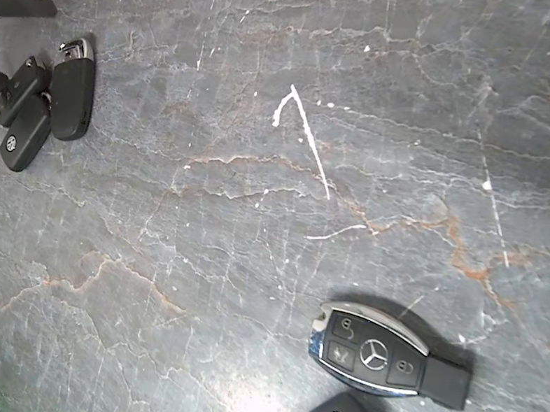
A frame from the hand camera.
Putting the BMW key at (76, 70) and the chrome-rimmed car key at (365, 347) in a lunchbox without changing their sideways order in the image, on which side does the chrome-rimmed car key at (365, 347) end up: right or left?
A: right
B: left
Answer:
A: right
If the picture loses rows of pixels from its top, does the chrome-rimmed car key at (365, 347) outlast the BMW key at (76, 70)?
A: no
B: yes
Answer:
B: yes
In Hebrew reading order, which of the BMW key at (76, 70) or the chrome-rimmed car key at (365, 347) would be read first?
A: the BMW key
B: the chrome-rimmed car key
Answer:
B: the chrome-rimmed car key
When a scanner sweeps this picture from top to bottom, does it reach the BMW key at (76, 70) later than the chrome-rimmed car key at (365, 347)?
A: yes
B: no
Answer:
B: no
If this were one lens of a stereo pair, which would show the larger disparity between left and right images: the BMW key at (76, 70) or the chrome-rimmed car key at (365, 347)?
A: the BMW key
B: the chrome-rimmed car key
Answer:
B: the chrome-rimmed car key
